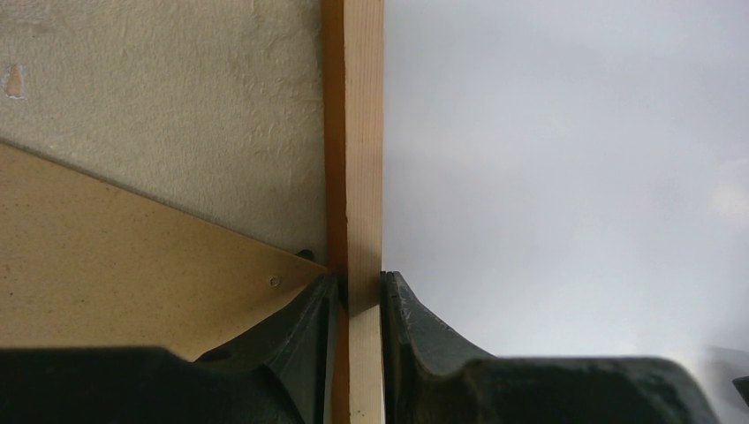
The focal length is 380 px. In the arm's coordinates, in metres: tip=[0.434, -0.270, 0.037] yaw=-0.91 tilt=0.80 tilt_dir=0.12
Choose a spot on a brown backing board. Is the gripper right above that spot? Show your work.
Brown backing board: at (125, 274)
Going straight down, the gripper lands at: (360, 279)
Offset right in the image ≈ -0.078 m
Offset up in the image ≈ 0.009 m
Image right, in the arm's axes = (cos(yaw), sin(yaw)) = (cos(-0.91), sin(-0.91)) = (0.614, -0.790)
Image up, in the arm's axes = (-sin(yaw), cos(yaw)) = (0.790, 0.614)
Move = offset right × image right + offset up × image up = -0.078 × (0.614, -0.790) + 0.009 × (0.790, 0.614) = (-0.041, 0.067) m
Goal = tip + move = (0.434, -0.270) + (-0.041, 0.067) = (0.393, -0.203) m
Distance to move = √((-0.041)² + 0.067²) = 0.079 m
Lined up (within 0.02 m)? 0.079 ≥ 0.02, so no
